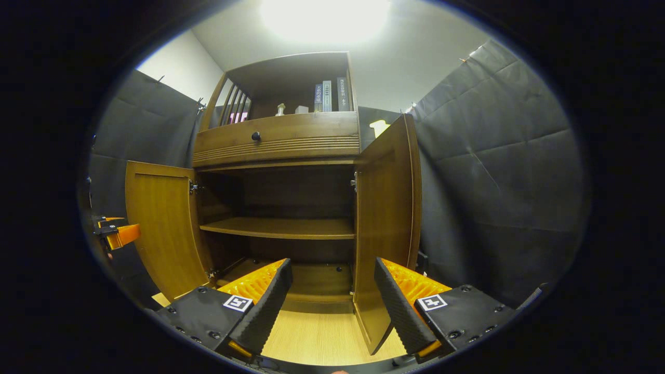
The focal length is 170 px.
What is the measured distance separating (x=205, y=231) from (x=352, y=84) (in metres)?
0.839

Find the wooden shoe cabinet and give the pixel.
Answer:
[275, 143]

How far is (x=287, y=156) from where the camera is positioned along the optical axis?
436 mm

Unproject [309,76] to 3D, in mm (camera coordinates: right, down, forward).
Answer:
(-127, -666, 663)

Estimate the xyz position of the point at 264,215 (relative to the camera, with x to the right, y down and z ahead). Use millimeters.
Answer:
(-392, 154, 871)

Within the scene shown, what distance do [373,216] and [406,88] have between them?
1589 millimetres

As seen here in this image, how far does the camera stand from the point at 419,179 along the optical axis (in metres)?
0.147

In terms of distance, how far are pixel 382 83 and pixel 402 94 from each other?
240mm

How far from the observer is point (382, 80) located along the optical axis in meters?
1.159

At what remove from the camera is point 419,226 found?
0.147 m

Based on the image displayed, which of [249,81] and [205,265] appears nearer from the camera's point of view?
[205,265]

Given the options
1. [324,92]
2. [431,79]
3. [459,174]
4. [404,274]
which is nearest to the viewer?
[404,274]

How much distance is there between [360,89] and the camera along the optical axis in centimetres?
129.0

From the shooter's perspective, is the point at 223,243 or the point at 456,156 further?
the point at 456,156

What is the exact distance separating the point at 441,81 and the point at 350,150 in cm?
105.5

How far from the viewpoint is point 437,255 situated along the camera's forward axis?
0.890 metres

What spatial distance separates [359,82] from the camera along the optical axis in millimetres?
1231

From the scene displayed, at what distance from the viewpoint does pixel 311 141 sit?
0.436 meters
